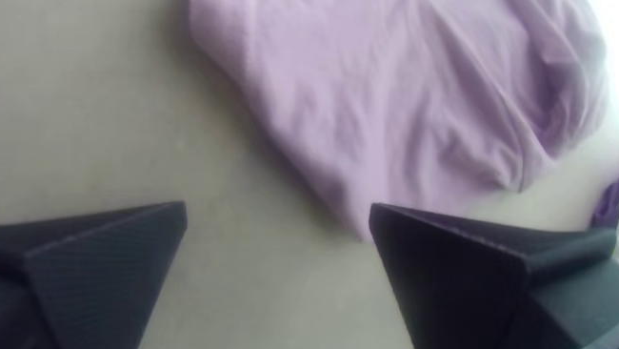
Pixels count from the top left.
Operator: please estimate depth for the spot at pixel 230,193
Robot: approx. 13.2 cm
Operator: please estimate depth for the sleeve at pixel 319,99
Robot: approx. 12.9 cm
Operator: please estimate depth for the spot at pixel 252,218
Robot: approx. 13.5 cm
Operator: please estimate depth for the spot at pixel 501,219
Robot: approx. 18.1 cm
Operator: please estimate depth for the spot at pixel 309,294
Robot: approx. 14.5 cm
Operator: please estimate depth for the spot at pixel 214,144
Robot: approx. 12.8 cm
